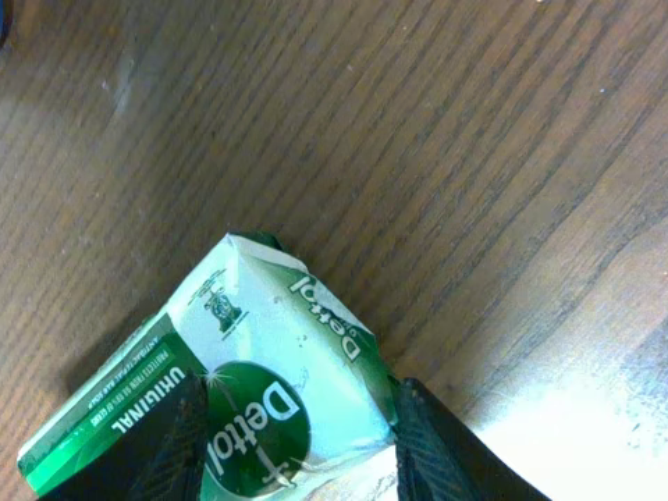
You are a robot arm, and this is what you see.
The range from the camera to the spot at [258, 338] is 8.6 cm.
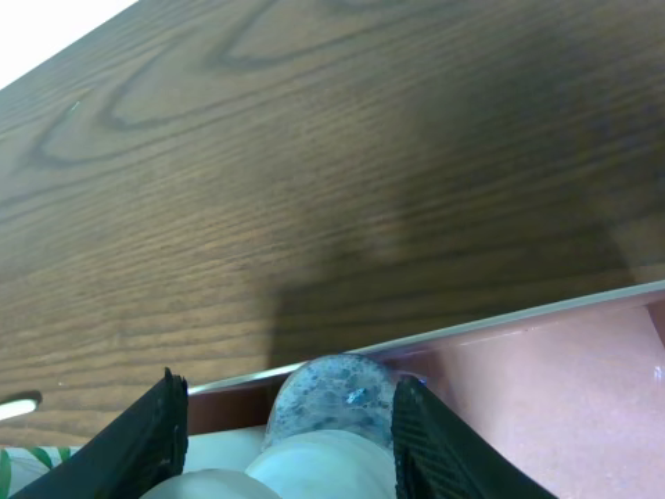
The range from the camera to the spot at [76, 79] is 37.6 cm.
